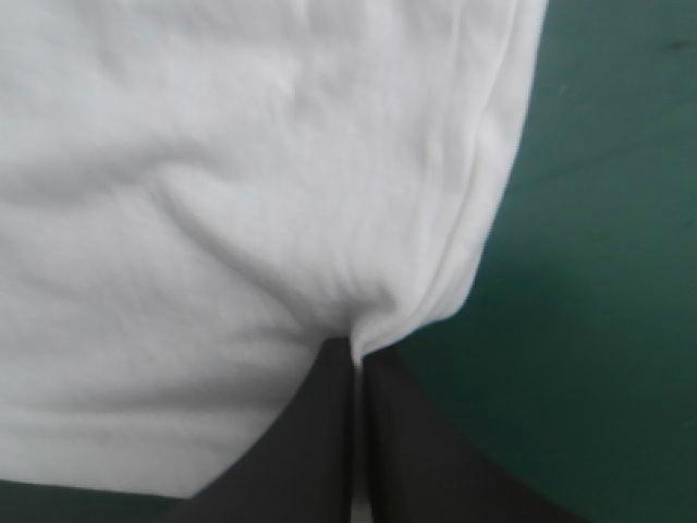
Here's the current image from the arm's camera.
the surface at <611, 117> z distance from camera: 123 mm.
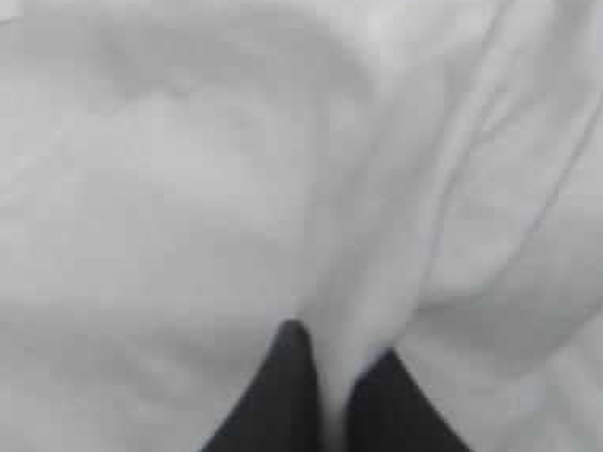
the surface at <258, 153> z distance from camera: 187 mm.
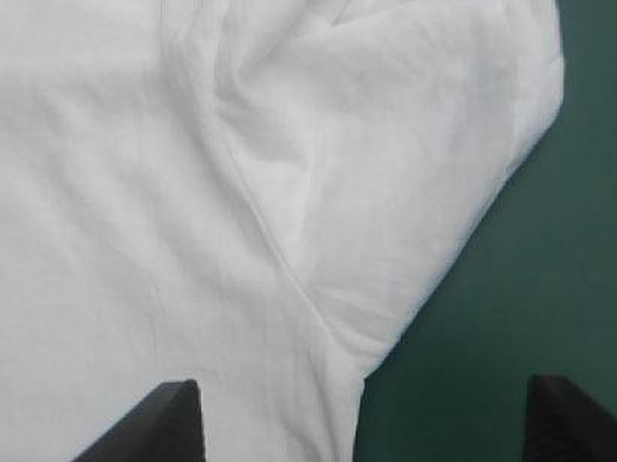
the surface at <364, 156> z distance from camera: 289 mm.
